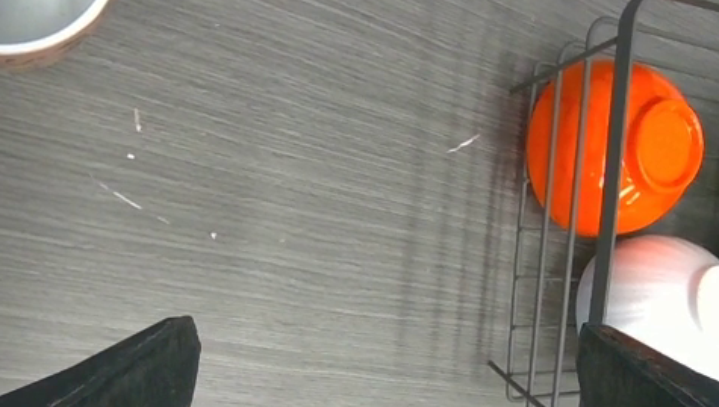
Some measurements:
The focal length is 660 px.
3D dist the point at [413, 339] to the point at [282, 173]: 12.7 cm
3D dist the point at [442, 144] to the point at [174, 94]: 15.5 cm
3D dist the point at [279, 233] to the point at [205, 229]: 3.9 cm
sensor-to-point at [205, 229] distance: 34.2 cm
viewer distance to the point at [174, 94]: 33.5 cm
farther from camera (the point at [73, 144] vs the point at [442, 144]): the point at [442, 144]
the point at [282, 173] depth: 35.7 cm
depth of the point at [279, 233]: 35.7 cm
